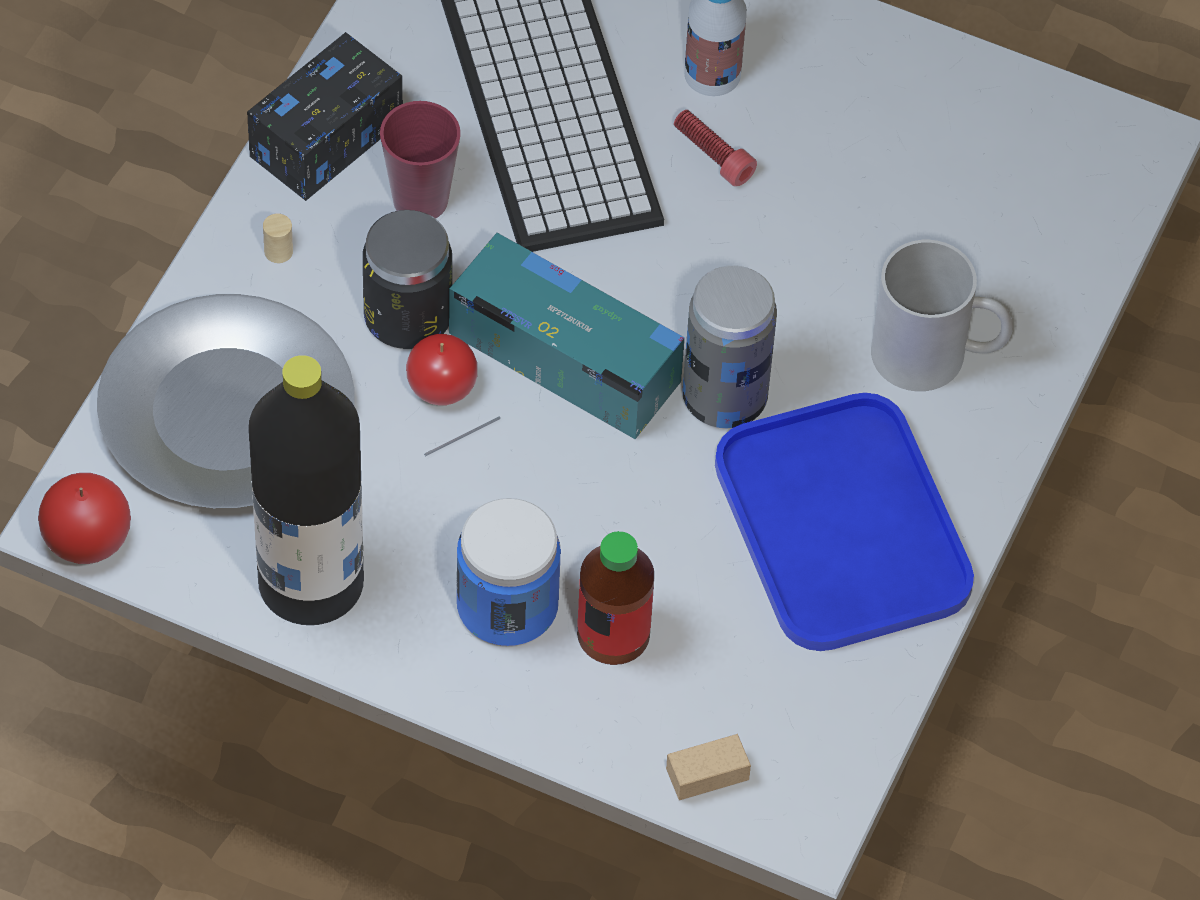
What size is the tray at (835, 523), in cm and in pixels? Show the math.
Actual size ≈ 17.4 cm
Edges: (752, 559), (934, 483)
Size in the image = √((934 - 752)² + (559 - 483)²) = 197 px
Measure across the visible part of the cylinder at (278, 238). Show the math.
Actual size ≈ 4.4 cm
Edges: (278, 213), (278, 262)
Size in the image = 262 - 213 = 49 px
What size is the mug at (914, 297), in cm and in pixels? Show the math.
Actual size ≈ 11.9 cm
Edges: (888, 257), (960, 368)
Size in the image = √((960 - 888)² + (368 - 257)²) = 132 px
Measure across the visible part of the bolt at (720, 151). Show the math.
Actual size ≈ 8.5 cm
Edges: (678, 114), (749, 177)
Size in the image = √((749 - 678)² + (177 - 114)²) = 95 px
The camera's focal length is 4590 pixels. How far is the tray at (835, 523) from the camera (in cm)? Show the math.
Depth = focal length × actual size / size in the image = 4590 × 17.4 / 197 = 405.4 cm
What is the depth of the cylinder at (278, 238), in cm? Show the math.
Depth = focal length × actual size / size in the image = 4590 × 4.4 / 49 = 412.2 cm
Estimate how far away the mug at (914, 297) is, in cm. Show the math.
Depth = focal length × actual size / size in the image = 4590 × 11.9 / 132 = 413.8 cm
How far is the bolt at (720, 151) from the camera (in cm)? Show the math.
Depth = focal length × actual size / size in the image = 4590 × 8.5 / 95 = 410.7 cm
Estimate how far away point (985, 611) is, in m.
4.62
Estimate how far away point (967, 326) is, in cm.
389.5
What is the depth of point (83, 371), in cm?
474.4
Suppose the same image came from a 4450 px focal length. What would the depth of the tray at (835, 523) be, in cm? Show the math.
Depth = focal length × actual size / size in the image = 4450 × 17.4 / 197 = 393.0 cm
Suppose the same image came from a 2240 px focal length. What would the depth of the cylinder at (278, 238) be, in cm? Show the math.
Depth = focal length × actual size / size in the image = 2240 × 4.4 / 49 = 201.1 cm
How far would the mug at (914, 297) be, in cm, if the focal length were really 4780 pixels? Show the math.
Depth = focal length × actual size / size in the image = 4780 × 11.9 / 132 = 430.9 cm
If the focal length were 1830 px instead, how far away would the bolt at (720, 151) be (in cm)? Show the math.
Depth = focal length × actual size / size in the image = 1830 × 8.5 / 95 = 163.7 cm
